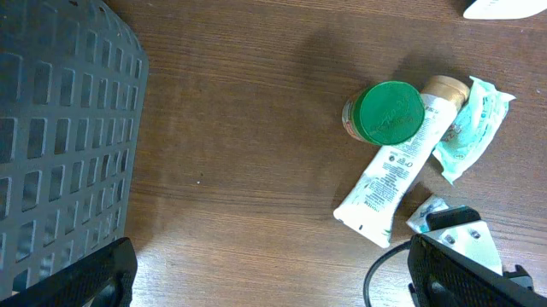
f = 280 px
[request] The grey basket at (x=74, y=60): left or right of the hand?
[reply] Left
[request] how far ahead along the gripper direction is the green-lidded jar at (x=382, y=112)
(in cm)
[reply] 19.7 centimeters
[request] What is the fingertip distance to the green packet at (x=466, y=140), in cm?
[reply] 31.9 centimeters
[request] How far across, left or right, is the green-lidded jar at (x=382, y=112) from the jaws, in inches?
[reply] Right by 4.2 inches
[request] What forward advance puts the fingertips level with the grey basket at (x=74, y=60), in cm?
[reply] 14.2 centimeters
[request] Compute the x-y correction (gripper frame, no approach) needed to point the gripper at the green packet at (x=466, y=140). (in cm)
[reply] Right by 22.2 centimeters, down by 5.4 centimeters
